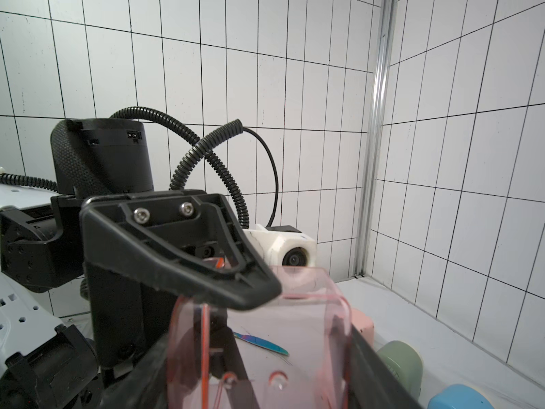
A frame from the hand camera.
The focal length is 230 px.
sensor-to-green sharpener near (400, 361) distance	0.360 m
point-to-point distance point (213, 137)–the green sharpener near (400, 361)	0.407 m
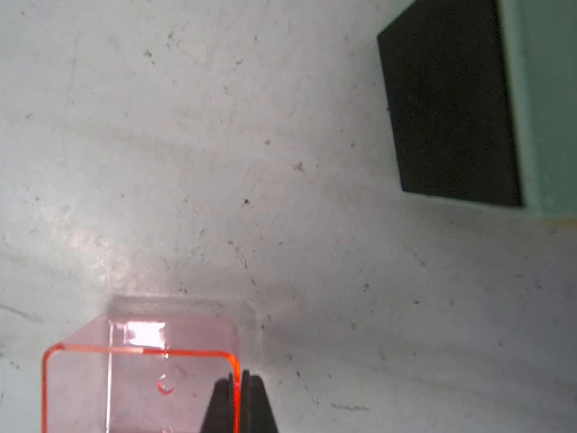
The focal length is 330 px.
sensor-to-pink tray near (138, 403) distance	0.110 m
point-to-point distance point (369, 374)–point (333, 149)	0.074 m
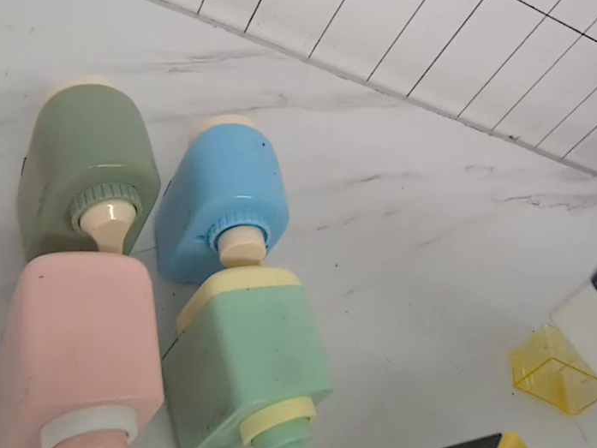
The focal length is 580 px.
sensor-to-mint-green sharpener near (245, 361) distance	0.259 m
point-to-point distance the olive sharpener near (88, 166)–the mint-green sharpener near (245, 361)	0.110 m
